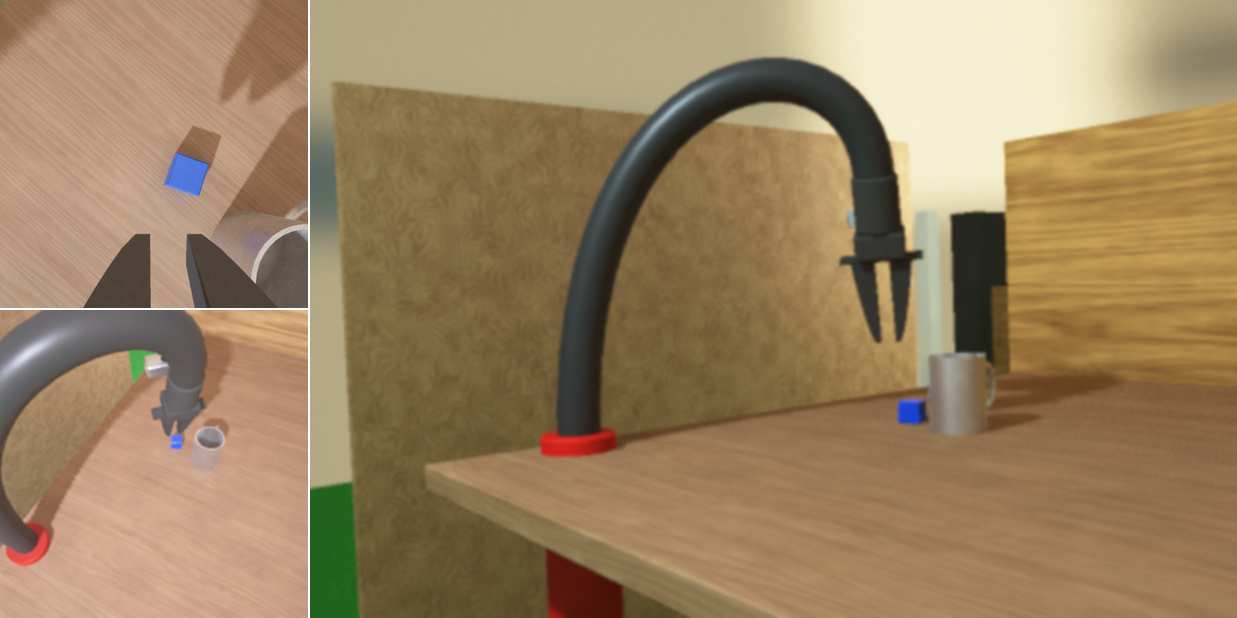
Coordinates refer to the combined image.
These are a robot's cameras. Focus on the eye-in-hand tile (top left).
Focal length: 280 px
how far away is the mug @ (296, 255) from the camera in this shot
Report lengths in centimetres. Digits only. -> 23.5
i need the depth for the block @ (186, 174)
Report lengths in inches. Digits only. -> 9.2
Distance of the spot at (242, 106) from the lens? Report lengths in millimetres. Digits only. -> 273
